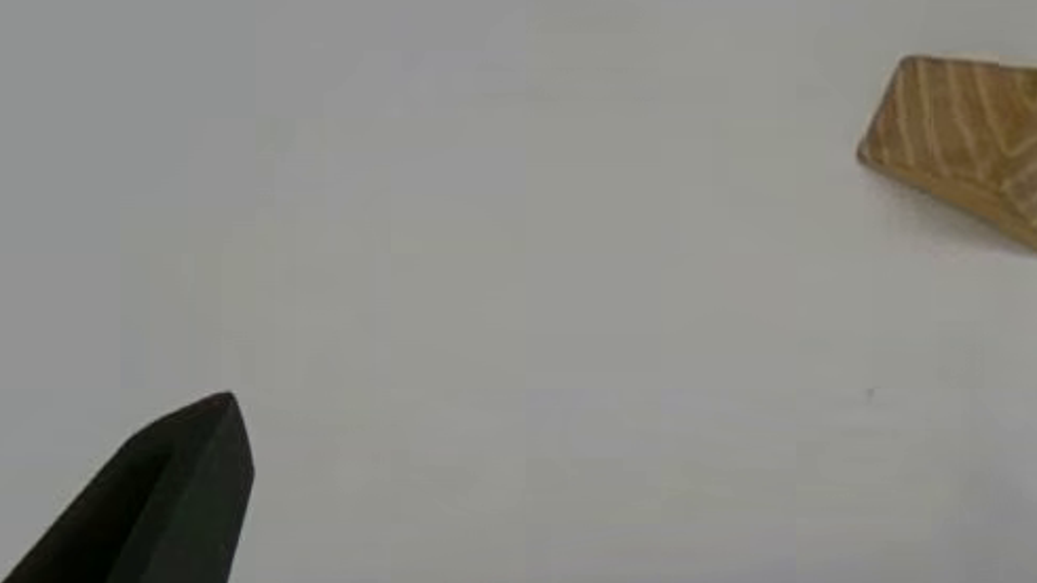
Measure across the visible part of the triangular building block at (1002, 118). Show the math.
Physical span ≈ 3.1 cm
Opposite edges: (956, 211), (1029, 65)
Apparent span = sqrt((1029 - 956)^2 + (211 - 65)^2) = 163 px
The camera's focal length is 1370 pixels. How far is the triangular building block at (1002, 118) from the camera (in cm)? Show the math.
Distance from the camera = focal length * physical span / apparent span = 1370 * 3.1 / 163 = 26.1 cm
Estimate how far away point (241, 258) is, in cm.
27.3
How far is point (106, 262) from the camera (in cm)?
27.1
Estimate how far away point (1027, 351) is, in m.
0.284
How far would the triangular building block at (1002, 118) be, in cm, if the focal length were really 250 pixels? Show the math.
Distance from the camera = focal length * physical span / apparent span = 250 * 3.1 / 163 = 4.8 cm
